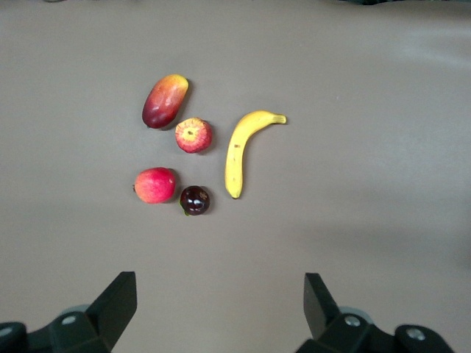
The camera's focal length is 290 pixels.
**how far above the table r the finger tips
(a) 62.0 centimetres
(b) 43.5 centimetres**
b

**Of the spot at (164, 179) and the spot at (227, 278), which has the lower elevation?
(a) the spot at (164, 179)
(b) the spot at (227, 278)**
b

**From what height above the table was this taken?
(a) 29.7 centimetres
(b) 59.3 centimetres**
b

